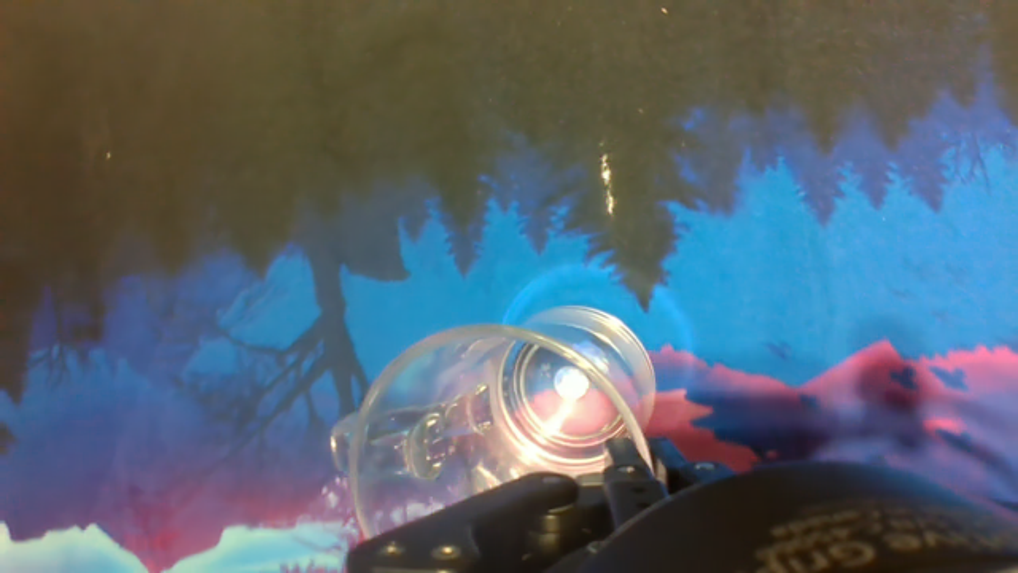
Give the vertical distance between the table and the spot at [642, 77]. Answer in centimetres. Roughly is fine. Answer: It's 0 centimeters up.
